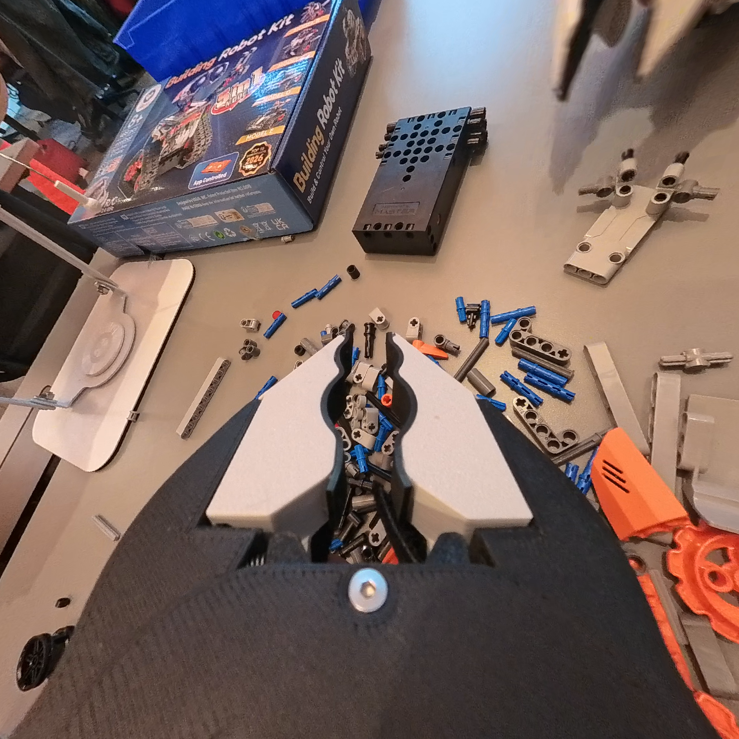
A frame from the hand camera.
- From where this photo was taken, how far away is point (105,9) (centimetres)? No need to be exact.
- 197 centimetres or so.
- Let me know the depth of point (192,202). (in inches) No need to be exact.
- Roughly 11 inches from the viewpoint.
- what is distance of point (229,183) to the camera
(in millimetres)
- That's 248 millimetres.
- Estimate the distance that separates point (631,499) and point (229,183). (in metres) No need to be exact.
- Just about 0.31 metres.
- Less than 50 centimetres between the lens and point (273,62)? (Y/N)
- Y.
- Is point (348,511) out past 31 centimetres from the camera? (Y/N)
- N.
